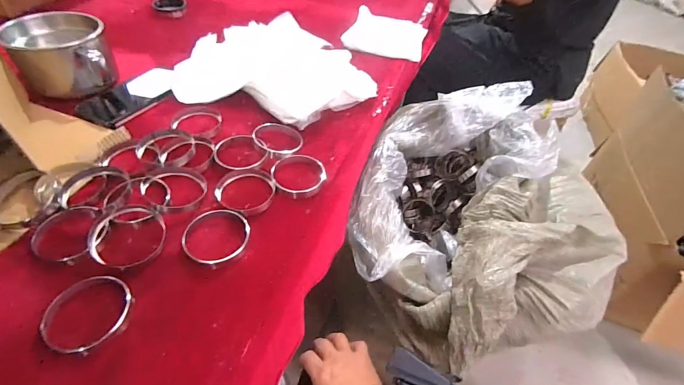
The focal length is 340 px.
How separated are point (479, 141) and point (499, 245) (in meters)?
0.283

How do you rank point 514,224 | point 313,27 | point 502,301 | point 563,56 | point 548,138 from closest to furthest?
point 502,301, point 514,224, point 548,138, point 313,27, point 563,56

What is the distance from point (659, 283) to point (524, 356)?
43.9 cm

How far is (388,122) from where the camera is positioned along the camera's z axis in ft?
2.189

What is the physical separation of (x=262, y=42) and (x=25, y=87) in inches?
15.20

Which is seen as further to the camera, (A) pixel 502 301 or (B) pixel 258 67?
(B) pixel 258 67

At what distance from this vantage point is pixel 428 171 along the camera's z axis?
0.732m

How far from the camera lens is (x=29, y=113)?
485 millimetres

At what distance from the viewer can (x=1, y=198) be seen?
1.258 ft

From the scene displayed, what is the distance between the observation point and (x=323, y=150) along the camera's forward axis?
1.617 feet

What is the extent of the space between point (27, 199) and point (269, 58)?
0.413 meters

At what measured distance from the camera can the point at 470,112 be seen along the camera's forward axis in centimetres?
64.8

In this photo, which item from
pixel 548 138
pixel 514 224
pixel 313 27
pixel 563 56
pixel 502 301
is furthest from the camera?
pixel 563 56

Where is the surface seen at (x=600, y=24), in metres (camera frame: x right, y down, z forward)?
(0.737, -0.478, 0.961)

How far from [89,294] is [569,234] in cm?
62.9

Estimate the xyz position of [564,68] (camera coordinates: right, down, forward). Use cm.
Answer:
(69.6, -38.7, 105.4)

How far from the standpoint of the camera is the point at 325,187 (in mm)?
453

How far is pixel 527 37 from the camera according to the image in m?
1.056

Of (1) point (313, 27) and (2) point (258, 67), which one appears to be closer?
(2) point (258, 67)

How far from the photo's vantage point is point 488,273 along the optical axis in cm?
46.0

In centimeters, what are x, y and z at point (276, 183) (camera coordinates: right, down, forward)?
(-8.5, -1.1, 43.6)

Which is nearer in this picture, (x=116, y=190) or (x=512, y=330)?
(x=116, y=190)

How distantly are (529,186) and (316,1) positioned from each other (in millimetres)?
730
